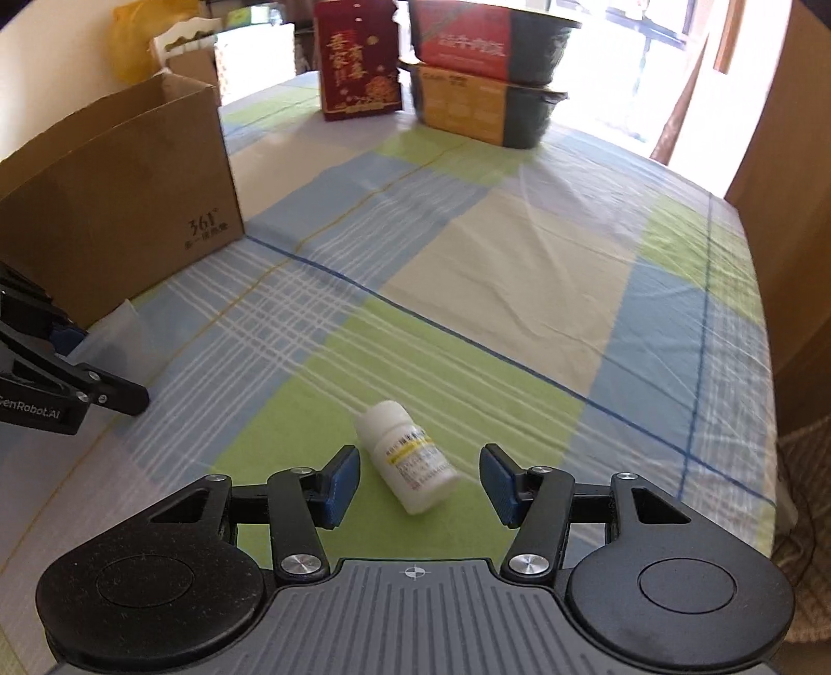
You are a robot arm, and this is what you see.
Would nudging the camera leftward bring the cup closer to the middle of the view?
yes
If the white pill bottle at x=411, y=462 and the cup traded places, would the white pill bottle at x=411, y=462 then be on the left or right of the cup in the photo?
left
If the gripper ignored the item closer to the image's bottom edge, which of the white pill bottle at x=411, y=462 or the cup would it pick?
the cup
